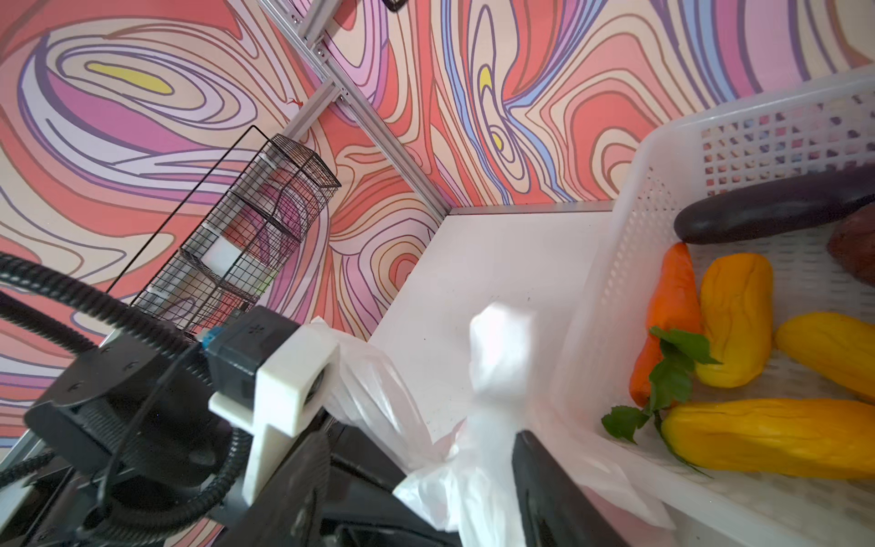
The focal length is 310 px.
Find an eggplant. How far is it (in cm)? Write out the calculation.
Position in the image: (767, 200)
Opposite edges: (771, 181), (782, 232)
Size in the image = sqrt((782 - 771)^2 + (232 - 181)^2) = 52 px
Real size: about 4.7 cm
Distance from the camera = focal length * real size / size in the image = 310 * 4.7 / 52 = 28.0 cm
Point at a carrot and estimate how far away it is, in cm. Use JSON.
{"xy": [672, 310], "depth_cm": 27.3}
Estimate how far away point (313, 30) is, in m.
0.553
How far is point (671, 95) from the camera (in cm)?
34.7
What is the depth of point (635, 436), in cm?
28.3
